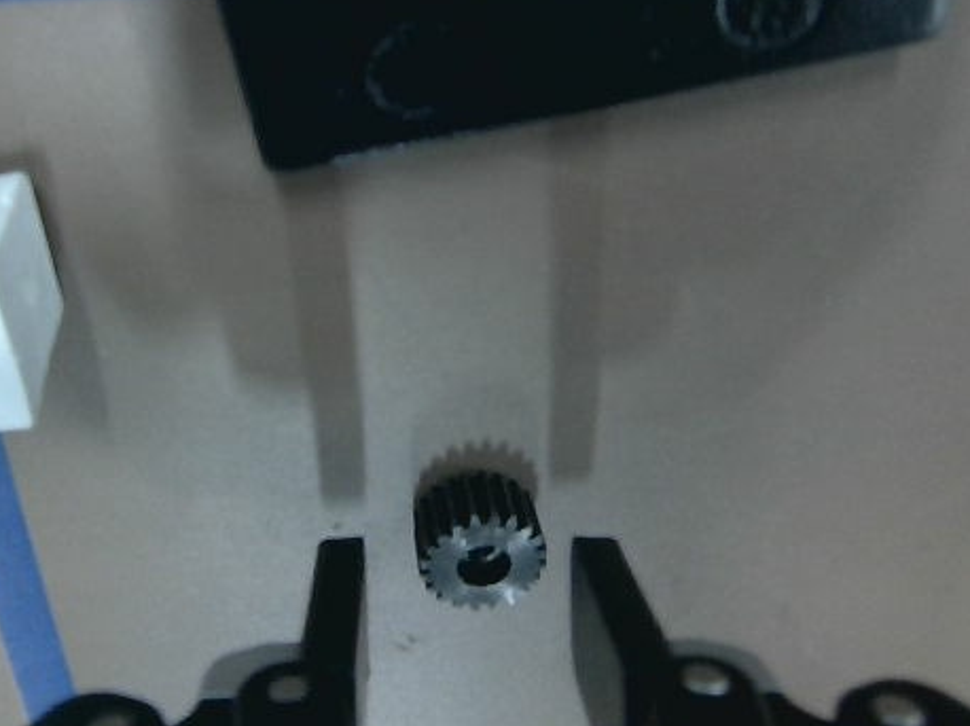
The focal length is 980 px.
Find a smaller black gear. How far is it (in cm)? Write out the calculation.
Pixel: (477, 528)
Opposite edges: (480, 473), (480, 606)
Span in pixels = 606 - 473 = 133 px
Physical span ≈ 2.1 cm
Depth = focal length · physical span / span in pixels = 980 · 2.1 / 133 = 15.5 cm
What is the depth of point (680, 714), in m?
0.106
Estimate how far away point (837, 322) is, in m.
0.157
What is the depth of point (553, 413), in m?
0.161
